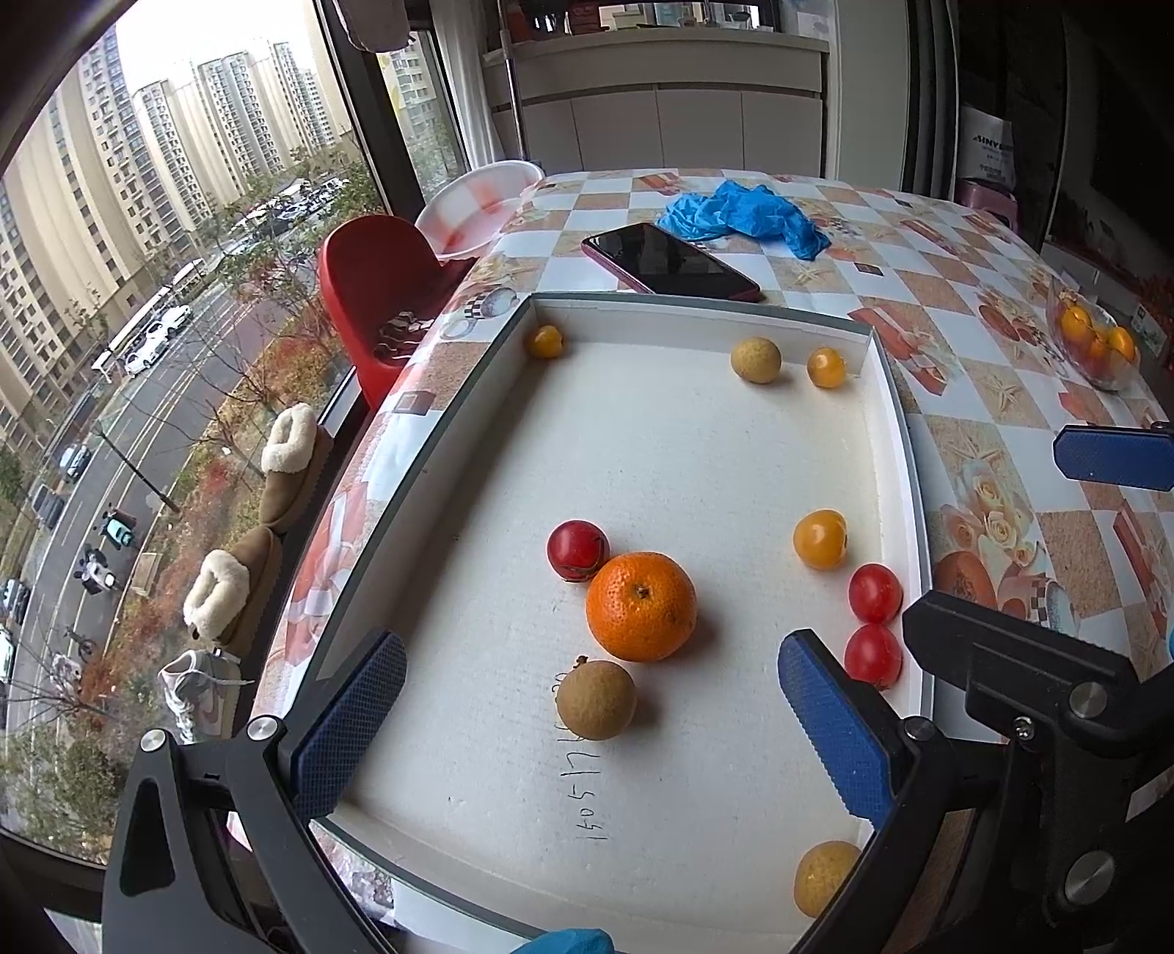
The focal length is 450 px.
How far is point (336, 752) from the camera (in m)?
0.068
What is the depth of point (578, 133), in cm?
116.5
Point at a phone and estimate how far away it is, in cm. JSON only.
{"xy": [670, 263], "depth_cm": 31.2}
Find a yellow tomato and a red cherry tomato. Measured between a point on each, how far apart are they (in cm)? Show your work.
Yellow tomato: at (821, 539), depth ~ 15.3 cm
Red cherry tomato: at (577, 551), depth ~ 16.1 cm
Gap across the image ~ 9.1 cm
Depth gap = 16.1 - 15.3 = 0.8 cm
Total distance = sqrt(gap across the image**2 + depth gap**2) = sqrt(9.1**2 + 0.8**2) = 9.1 cm
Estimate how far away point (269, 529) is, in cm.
66.1
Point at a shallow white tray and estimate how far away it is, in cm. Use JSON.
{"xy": [891, 456], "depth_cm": 17.1}
